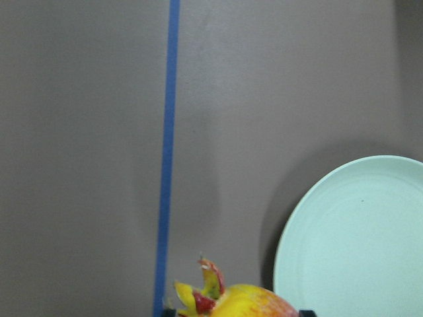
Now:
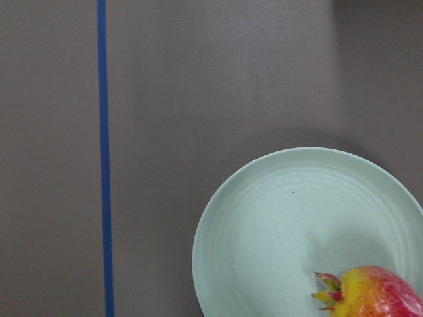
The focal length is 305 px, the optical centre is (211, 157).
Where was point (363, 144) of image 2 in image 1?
[416, 156]
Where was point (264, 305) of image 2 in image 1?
out of view
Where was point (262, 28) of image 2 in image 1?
[330, 34]
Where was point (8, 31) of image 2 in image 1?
out of view
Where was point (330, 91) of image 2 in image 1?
[389, 103]
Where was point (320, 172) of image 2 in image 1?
[385, 180]
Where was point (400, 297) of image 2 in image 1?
out of view
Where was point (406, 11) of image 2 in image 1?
out of view
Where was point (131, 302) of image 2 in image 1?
out of view
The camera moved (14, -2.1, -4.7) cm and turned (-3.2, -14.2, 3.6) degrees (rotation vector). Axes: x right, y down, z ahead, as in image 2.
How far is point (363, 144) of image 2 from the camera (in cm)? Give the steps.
In image 1: (416, 156)
Lens distortion: small
With the camera's turn undone = (416, 156) rotated by (3.2, 14.2, -3.6) degrees = (551, 118)
Parallax in x = 551 − 363 = 188 px
Pixels from centre = 551 − 211 = 340 px
Depth = (focal length × move right − pixels from centre × move ahead) ÷ parallax = (305 × 14 − 340 × (-4.7)) ÷ 188 = (4270 − (-1598)) ÷ 188 = 5868 ÷ 188 = 31.2 cm
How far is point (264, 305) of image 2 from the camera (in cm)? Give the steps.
In image 1: out of view, so can't triangulate
Depth ≈ 31.0 cm
